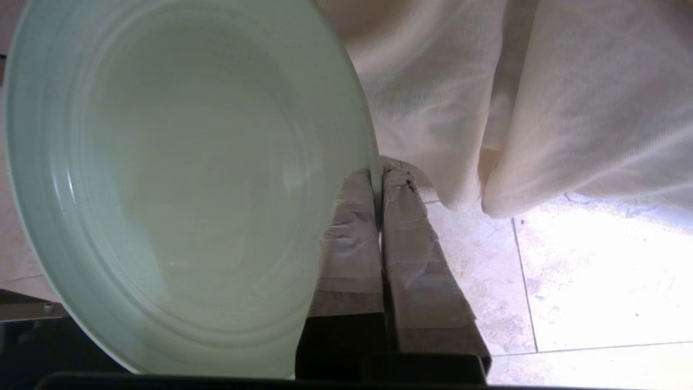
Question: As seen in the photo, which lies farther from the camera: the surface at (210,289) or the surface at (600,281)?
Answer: The surface at (600,281) is further.

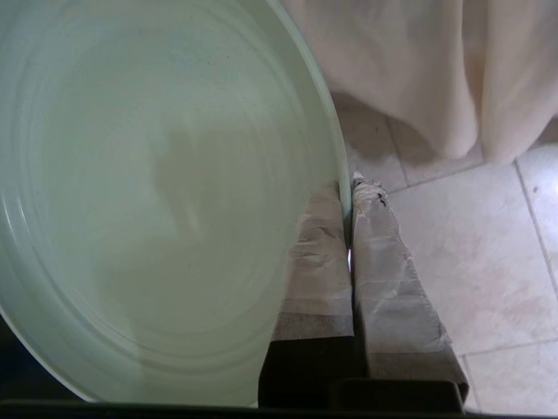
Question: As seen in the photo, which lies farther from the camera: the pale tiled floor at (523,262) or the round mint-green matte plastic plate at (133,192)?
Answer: The pale tiled floor is further.

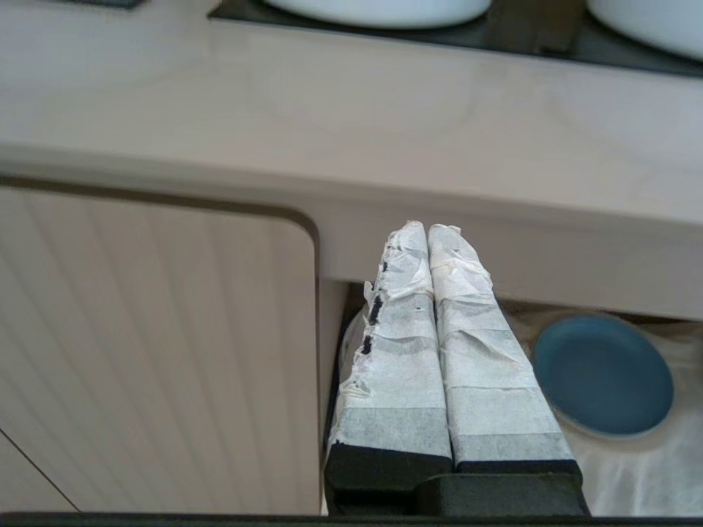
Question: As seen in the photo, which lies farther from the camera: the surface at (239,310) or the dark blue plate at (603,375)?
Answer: The dark blue plate at (603,375) is further.

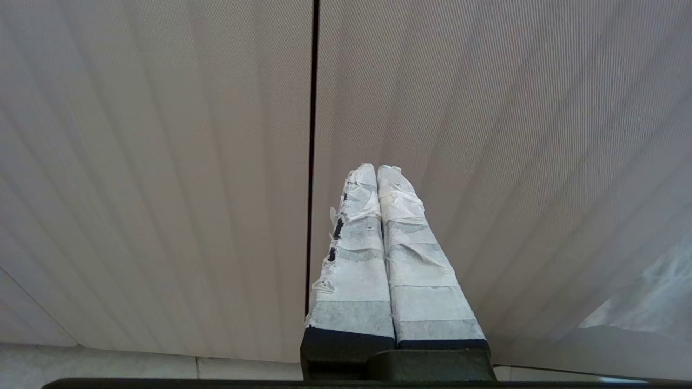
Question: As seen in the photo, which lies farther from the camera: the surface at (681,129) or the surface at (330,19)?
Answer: The surface at (681,129) is further.

